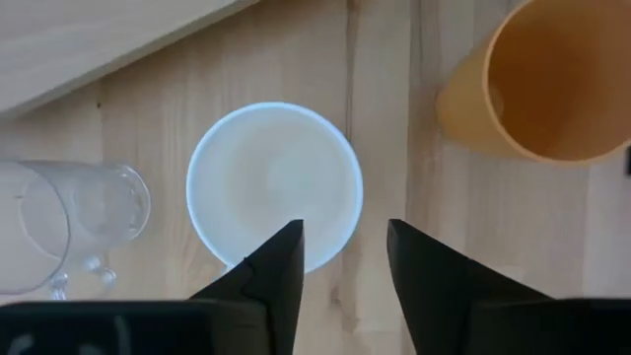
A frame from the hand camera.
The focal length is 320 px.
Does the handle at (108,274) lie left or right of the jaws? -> left
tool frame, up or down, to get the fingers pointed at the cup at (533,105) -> up
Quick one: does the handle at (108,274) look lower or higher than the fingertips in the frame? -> lower
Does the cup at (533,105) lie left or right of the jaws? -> right
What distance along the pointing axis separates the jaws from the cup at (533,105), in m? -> 0.114
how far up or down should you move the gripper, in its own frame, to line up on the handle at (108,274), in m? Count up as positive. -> -0.100
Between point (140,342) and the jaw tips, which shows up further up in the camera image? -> the jaw tips
